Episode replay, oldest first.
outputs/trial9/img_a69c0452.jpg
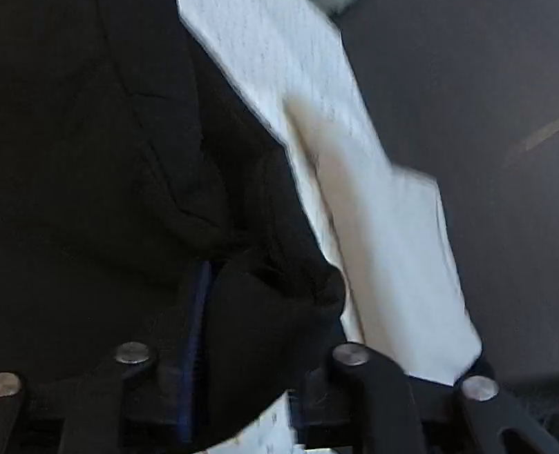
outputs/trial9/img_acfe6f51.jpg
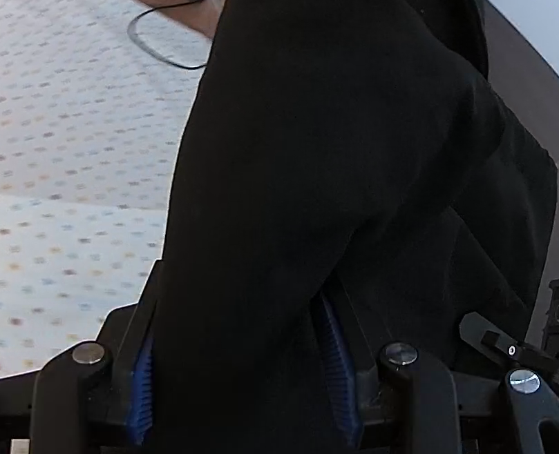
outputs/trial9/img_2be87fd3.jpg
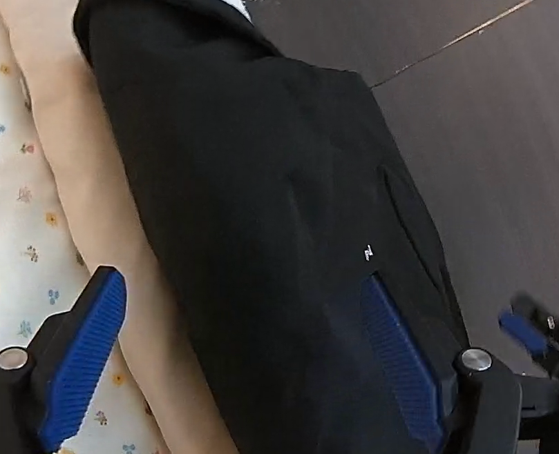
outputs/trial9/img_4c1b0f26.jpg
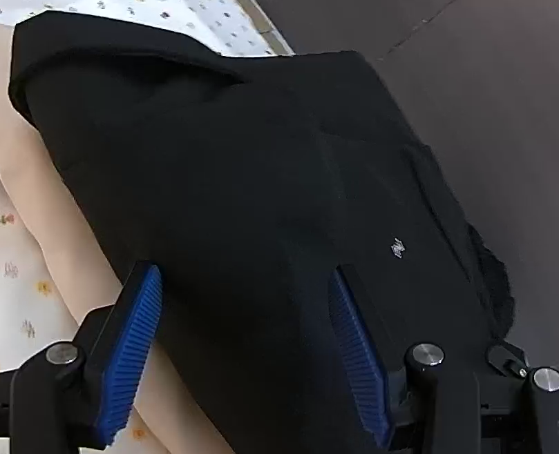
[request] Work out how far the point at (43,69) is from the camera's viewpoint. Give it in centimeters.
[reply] 13.5 cm
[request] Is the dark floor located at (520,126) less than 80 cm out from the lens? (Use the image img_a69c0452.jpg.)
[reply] Nope
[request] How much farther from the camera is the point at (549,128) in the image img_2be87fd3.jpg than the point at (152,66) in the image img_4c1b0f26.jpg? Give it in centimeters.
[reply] 73.1 cm
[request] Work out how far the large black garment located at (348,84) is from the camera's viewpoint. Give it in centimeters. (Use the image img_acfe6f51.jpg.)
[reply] 9.8 cm
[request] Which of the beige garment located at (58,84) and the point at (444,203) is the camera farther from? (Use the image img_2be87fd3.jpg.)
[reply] The point at (444,203)
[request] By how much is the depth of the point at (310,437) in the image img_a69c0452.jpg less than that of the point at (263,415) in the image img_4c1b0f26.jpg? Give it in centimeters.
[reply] 6.3 cm
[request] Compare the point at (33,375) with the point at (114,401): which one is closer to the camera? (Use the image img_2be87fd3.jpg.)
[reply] The point at (33,375)
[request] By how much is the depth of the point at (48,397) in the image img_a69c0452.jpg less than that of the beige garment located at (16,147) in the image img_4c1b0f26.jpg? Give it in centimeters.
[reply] 10.3 cm
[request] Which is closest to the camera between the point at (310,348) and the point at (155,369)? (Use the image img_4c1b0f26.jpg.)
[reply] The point at (310,348)
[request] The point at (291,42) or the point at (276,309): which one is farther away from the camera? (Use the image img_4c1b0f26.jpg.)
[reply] The point at (291,42)
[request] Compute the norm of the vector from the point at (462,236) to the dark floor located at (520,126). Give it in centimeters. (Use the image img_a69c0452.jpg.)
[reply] 40.3 cm
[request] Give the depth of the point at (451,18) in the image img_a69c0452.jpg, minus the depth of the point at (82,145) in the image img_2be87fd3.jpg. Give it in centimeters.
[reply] 109.8 cm
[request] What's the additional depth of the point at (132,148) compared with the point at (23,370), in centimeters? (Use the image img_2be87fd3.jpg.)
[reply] 7.7 cm
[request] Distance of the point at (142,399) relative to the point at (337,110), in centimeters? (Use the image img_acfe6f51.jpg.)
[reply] 7.7 cm
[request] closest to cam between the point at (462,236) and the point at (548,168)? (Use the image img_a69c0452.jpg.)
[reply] The point at (548,168)
